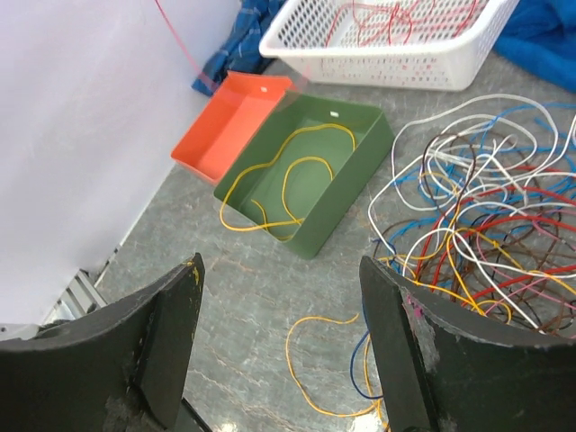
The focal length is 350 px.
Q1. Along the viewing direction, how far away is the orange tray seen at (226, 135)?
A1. 26.8 inches

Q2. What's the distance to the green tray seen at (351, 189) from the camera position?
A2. 17.0 inches

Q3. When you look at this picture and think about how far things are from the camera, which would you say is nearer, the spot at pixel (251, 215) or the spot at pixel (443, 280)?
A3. The spot at pixel (443, 280)

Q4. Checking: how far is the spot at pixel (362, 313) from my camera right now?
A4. 14.8 inches

